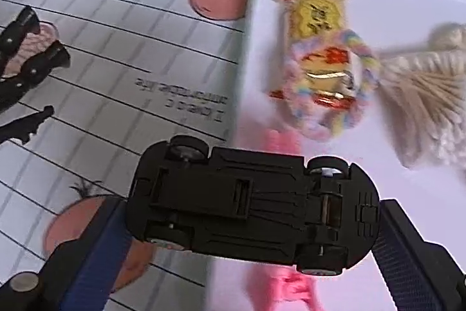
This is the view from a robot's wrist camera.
gripper opening for the black toy car (mm) = 32
depth reading for the black toy car (mm) = 108
